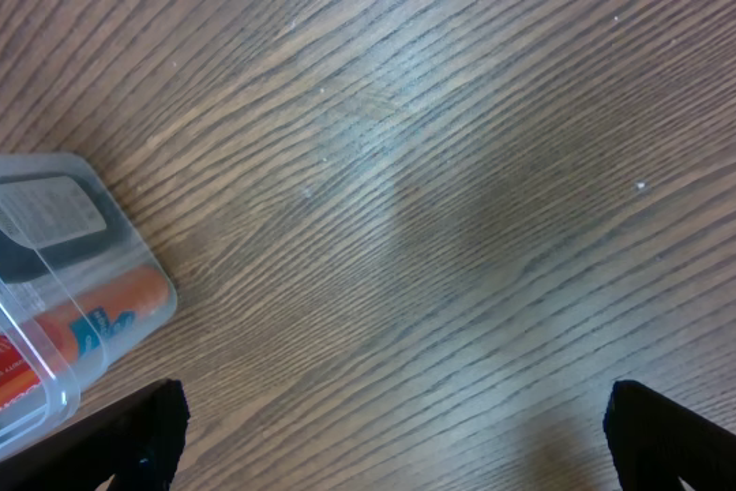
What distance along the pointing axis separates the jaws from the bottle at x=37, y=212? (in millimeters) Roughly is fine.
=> 122 mm
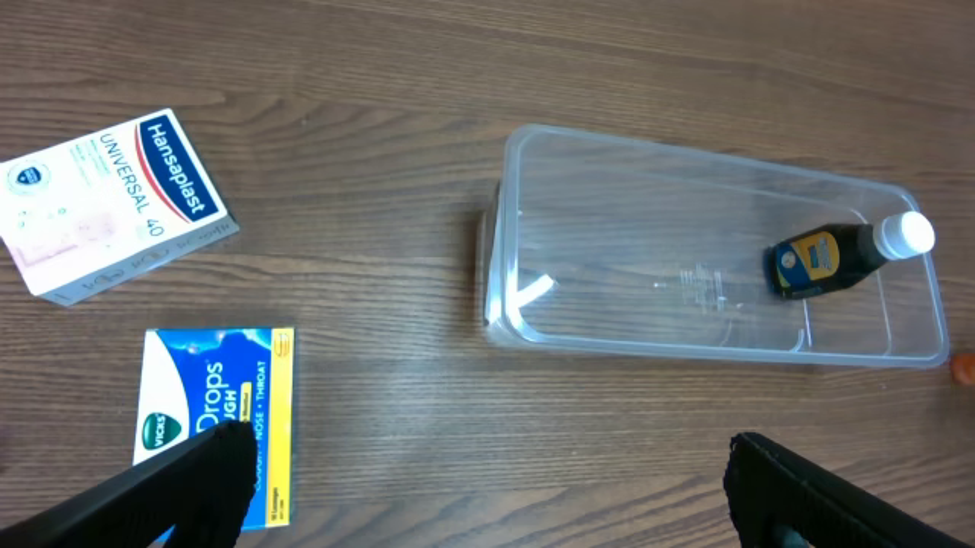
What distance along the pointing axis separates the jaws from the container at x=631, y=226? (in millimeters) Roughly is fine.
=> 318 mm
